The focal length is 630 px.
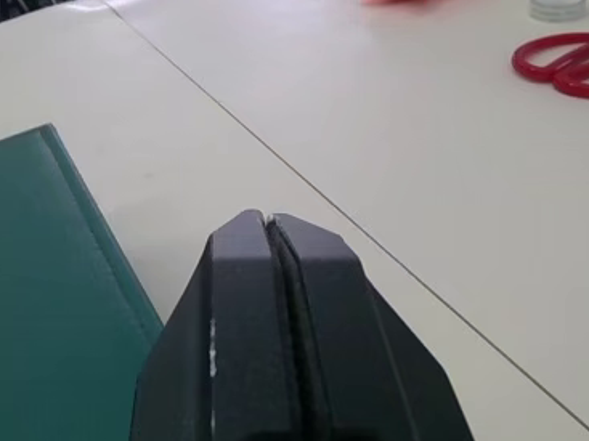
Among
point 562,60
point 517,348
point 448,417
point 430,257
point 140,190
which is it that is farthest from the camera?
point 562,60

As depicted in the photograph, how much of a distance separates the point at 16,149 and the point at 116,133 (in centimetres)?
16.7

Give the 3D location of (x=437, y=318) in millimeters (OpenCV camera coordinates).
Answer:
(60, 42, 282)

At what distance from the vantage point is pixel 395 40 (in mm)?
510

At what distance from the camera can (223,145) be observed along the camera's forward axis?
1.358 feet

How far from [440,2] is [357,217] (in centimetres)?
30.7

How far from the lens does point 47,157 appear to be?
271mm

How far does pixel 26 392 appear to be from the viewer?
17.1cm

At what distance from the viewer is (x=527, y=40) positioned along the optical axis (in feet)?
1.584

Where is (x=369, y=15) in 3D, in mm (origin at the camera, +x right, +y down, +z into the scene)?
(66, -182, 560)

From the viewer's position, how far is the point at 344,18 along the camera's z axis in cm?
56.1

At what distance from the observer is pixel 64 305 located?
0.196 m

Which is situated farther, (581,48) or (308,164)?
(581,48)

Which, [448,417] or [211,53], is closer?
[448,417]

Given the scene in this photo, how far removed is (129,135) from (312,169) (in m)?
0.143

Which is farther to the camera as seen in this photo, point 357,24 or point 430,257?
point 357,24

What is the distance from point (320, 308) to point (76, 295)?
149mm

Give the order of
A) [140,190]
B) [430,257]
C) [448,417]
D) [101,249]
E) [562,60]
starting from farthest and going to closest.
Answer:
[562,60], [140,190], [430,257], [101,249], [448,417]

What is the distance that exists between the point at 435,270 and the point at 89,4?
57.5cm

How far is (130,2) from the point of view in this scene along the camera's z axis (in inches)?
27.14

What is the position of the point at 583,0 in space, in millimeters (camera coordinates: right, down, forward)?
(222, -170, 501)

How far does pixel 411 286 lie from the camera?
0.978 ft

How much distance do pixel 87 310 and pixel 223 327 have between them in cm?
14.0
